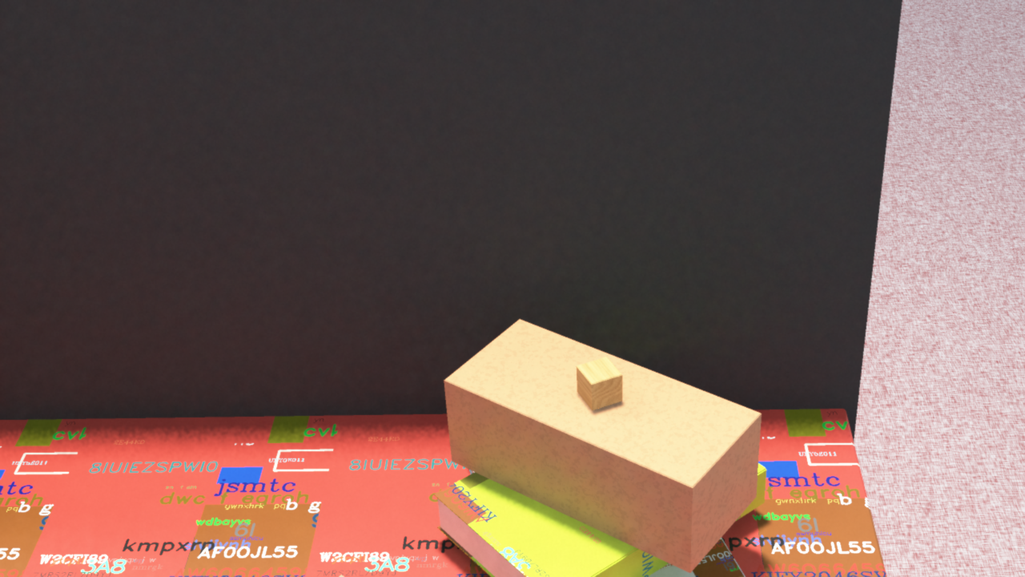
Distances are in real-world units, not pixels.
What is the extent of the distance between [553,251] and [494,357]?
11.2cm

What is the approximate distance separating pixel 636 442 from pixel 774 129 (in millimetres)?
272

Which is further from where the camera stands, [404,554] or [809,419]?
[809,419]

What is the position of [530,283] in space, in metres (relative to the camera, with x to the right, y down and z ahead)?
(0.015, -0.004, 1.187)

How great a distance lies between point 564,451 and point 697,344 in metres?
0.221

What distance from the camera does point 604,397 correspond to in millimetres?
1050

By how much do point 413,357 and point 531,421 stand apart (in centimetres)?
21.3

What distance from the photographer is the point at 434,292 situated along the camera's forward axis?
119.6cm

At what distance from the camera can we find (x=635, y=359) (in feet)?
4.025

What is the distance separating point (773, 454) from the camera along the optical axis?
1.202 m

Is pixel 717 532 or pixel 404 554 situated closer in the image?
pixel 717 532

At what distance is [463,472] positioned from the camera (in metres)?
1.202

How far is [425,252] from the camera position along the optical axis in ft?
3.853

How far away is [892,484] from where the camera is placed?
7.845ft

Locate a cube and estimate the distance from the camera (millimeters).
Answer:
(599, 383), 1040 millimeters

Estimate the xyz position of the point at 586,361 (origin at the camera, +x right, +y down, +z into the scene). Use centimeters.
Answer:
(5.7, 5.7, 110.3)

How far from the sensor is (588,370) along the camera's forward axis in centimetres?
105.1
